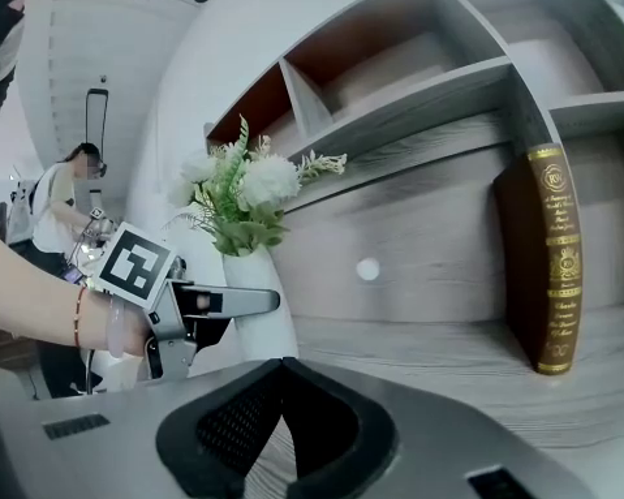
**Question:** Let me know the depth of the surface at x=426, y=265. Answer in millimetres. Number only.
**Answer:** 333

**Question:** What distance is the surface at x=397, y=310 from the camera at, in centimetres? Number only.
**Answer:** 36.5

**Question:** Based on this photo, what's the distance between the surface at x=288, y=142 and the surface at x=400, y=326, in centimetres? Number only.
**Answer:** 49.5

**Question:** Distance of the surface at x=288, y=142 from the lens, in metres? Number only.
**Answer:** 0.473

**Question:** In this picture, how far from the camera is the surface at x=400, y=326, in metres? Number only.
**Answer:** 0.362

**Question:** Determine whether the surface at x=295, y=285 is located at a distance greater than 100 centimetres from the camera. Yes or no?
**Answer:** No.

